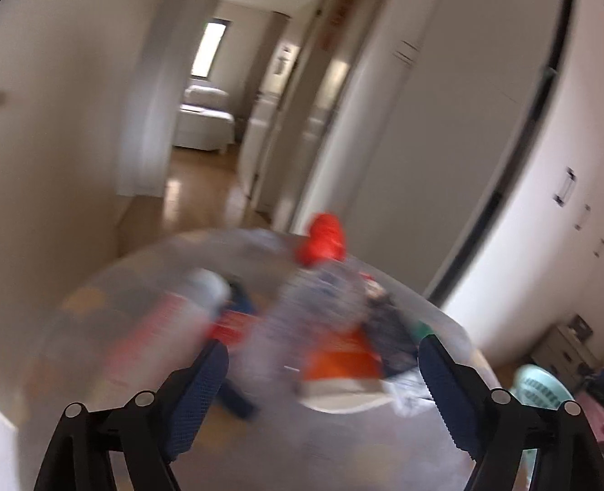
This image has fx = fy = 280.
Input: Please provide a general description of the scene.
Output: A blurred assortment of items, some of them brightly coloured, lies on a greyish surface in front of two dark gripper fingers. Pale walls and tall cabinet doors stand around it. In the background, a wooden floor leads to another room with a window.
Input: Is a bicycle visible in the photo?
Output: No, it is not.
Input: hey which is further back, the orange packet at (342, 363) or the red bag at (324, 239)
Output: the red bag
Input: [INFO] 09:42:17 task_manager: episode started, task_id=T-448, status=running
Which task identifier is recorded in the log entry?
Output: The recorded task identifier is T-448.
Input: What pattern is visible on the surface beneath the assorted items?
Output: The greyish surface bears scattered yellowish or tan patches.
